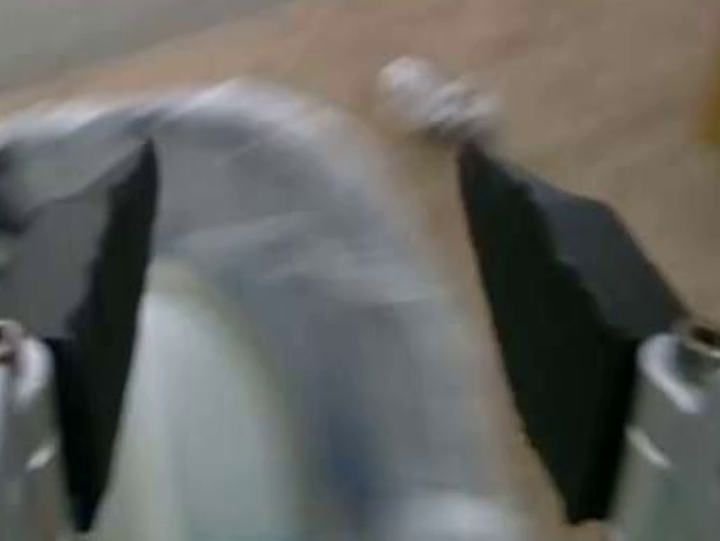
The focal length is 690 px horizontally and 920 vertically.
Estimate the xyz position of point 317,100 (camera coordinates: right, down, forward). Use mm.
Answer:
(-64, -186, 977)

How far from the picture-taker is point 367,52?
1070mm

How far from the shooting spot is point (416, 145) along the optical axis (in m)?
0.905

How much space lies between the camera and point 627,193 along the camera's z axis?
0.861 meters

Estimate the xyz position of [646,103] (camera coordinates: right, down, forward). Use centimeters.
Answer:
(38.7, -17.5, 98.3)

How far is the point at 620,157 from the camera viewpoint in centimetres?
90.6

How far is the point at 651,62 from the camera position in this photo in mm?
1053

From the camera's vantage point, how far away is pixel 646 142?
0.927 m

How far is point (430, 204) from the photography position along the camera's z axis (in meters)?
0.842

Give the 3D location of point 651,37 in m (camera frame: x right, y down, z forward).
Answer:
(0.445, -0.273, 1.101)

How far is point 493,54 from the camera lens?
1067 mm

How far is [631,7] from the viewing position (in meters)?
1.161
